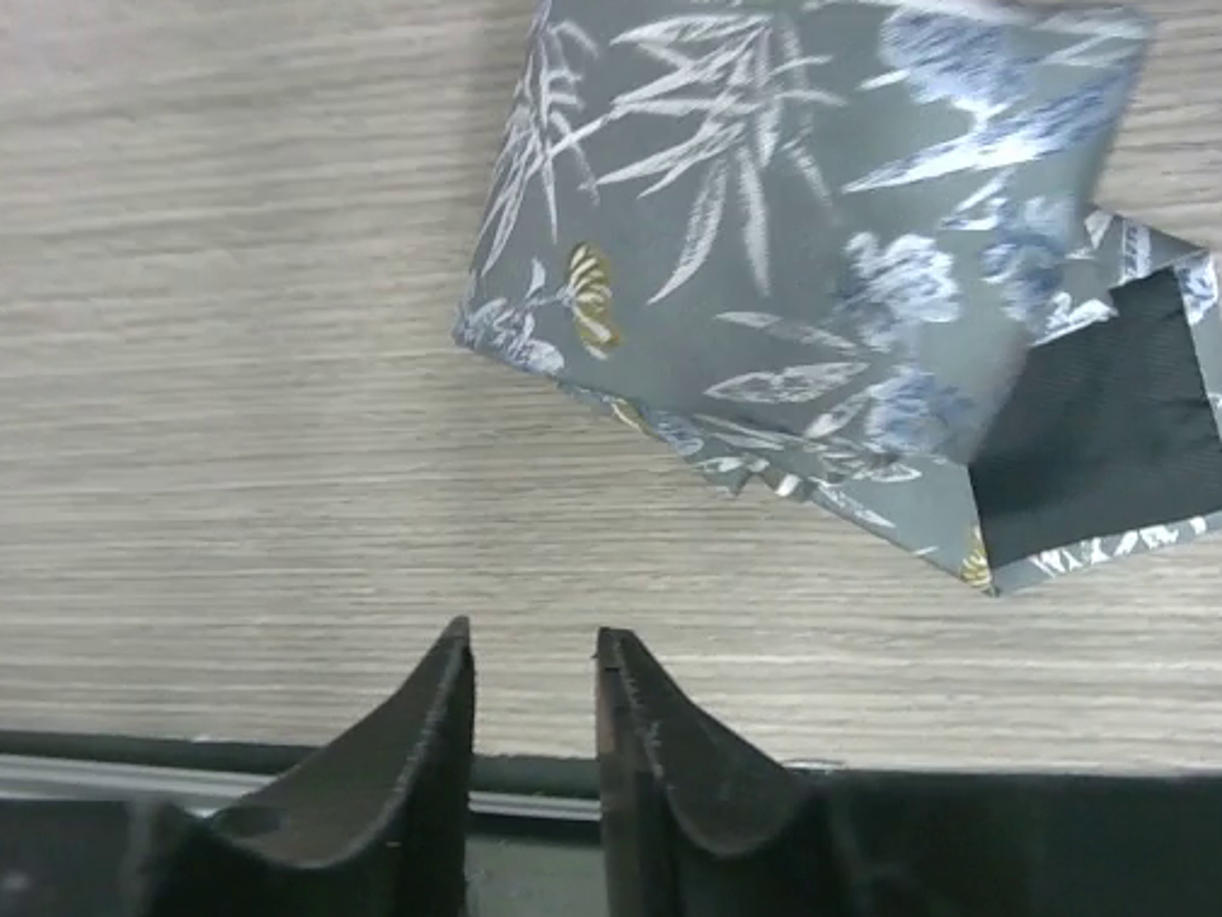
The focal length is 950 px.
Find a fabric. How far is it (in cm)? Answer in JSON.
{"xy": [794, 185], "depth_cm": 13.5}
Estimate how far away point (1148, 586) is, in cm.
20.8
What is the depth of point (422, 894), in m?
0.09
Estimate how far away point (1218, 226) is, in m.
0.18
